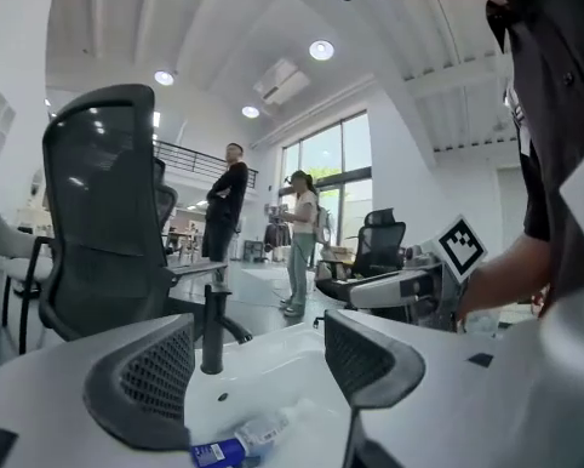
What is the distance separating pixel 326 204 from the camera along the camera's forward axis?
199.81 inches

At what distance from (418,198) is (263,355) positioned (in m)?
3.762

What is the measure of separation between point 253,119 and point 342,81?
135.79 inches

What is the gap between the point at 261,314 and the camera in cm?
177.1

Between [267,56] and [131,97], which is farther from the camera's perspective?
[267,56]

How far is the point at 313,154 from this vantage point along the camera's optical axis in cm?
555.3

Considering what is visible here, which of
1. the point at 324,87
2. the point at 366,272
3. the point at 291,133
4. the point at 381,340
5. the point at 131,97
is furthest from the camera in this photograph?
the point at 291,133

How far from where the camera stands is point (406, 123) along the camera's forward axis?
196.9cm

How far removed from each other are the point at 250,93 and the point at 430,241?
640.9 centimetres

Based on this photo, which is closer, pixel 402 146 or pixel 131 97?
pixel 131 97

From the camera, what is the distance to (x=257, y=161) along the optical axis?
702.8cm

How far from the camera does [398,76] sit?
4.557 ft

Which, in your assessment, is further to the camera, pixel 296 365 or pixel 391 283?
pixel 296 365

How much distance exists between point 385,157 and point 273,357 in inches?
167.11

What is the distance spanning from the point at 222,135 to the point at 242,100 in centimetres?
147.9

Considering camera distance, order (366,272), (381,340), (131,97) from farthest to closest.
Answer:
(366,272) → (131,97) → (381,340)

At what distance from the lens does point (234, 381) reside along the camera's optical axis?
0.279 m

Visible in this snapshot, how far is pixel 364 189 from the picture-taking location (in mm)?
4289

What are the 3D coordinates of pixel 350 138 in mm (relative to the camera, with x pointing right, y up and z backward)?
(1643, 2526, -4568)

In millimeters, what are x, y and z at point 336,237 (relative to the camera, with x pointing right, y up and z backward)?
(1143, -82, -4745)

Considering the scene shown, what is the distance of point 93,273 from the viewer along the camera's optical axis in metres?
0.278

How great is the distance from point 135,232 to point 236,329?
0.854ft

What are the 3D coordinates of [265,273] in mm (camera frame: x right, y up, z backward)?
(-591, -921, -4174)
